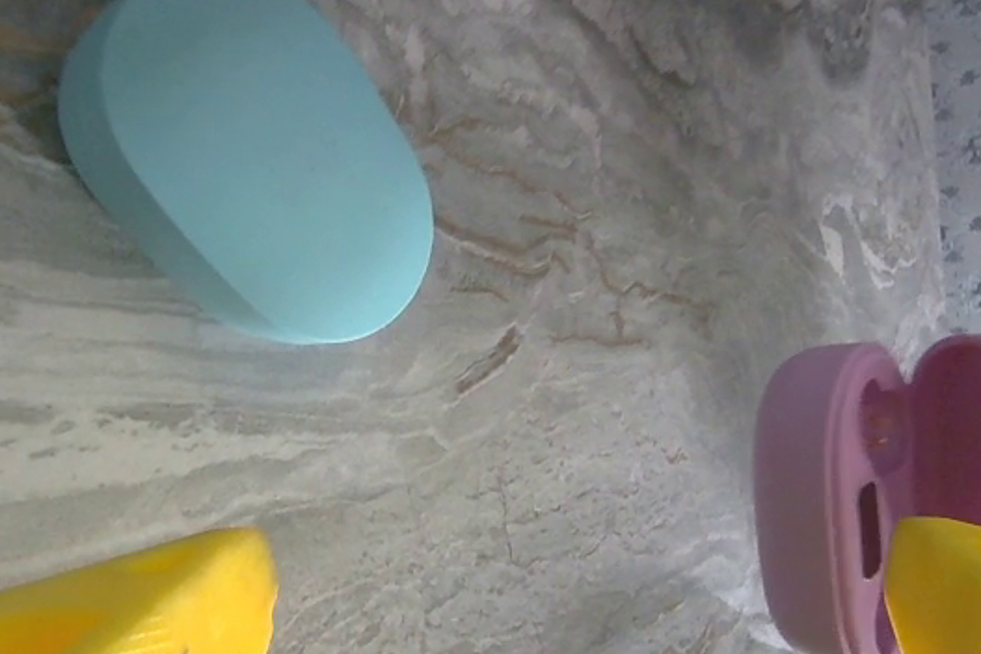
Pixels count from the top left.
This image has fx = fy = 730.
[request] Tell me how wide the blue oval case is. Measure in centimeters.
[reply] 5.8
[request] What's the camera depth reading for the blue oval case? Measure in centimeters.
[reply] 9.9
